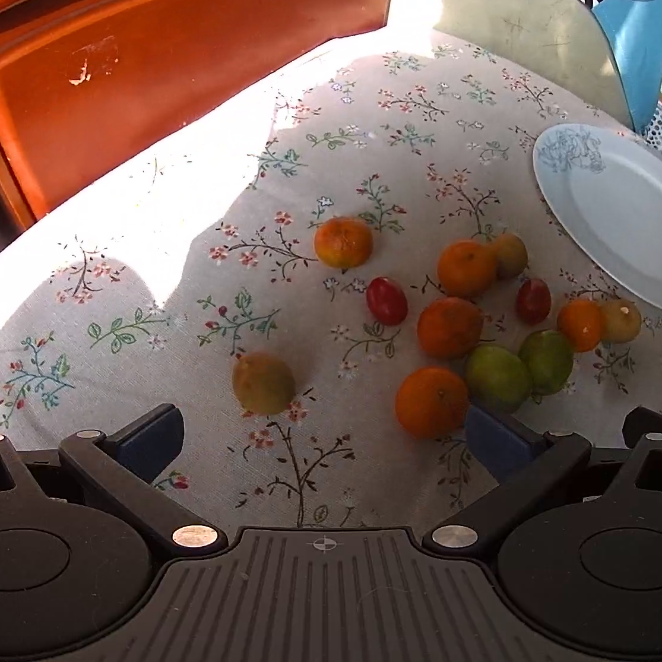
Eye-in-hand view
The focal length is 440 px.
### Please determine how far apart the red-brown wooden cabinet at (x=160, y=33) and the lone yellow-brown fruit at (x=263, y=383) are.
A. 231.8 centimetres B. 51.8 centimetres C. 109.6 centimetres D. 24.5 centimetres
D

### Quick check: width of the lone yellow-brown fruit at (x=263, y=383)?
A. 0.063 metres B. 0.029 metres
B

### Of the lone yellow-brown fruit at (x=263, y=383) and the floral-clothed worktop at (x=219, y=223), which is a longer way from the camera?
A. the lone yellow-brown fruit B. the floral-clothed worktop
B

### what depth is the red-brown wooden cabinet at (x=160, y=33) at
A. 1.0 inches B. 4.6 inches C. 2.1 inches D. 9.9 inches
D

